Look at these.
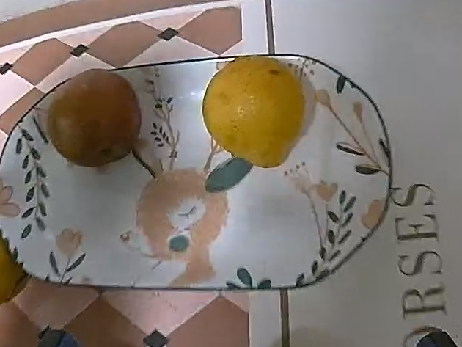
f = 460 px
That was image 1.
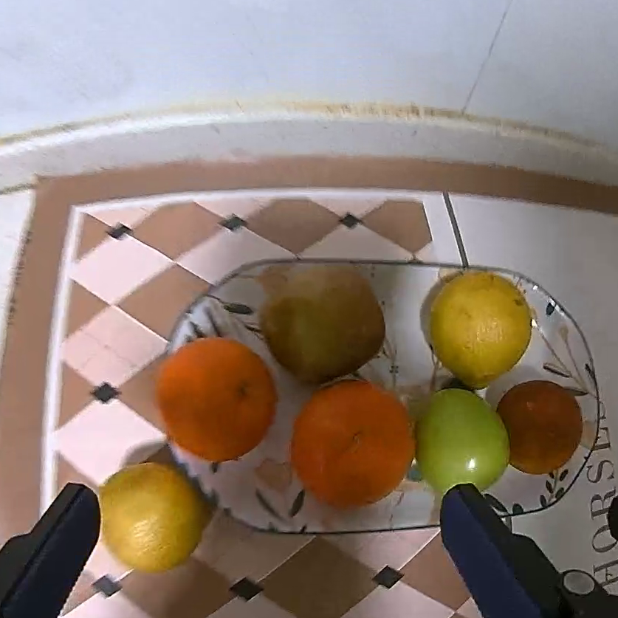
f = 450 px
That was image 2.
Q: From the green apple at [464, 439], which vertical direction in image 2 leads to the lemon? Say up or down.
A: Up
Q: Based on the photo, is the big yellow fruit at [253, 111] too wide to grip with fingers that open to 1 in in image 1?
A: Yep
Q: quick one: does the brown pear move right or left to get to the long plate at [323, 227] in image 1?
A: Right
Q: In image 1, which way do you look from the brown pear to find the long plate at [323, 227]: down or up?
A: Down
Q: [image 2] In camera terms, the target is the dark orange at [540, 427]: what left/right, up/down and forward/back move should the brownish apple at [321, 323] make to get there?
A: Right by 4.7 in, then down by 2.1 in, then back by 0.3 in
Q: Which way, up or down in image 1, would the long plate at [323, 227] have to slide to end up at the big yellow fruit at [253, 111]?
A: Up
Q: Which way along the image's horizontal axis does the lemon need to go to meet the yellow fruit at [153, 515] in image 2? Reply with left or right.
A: Left
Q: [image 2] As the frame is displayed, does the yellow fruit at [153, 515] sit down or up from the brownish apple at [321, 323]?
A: Down
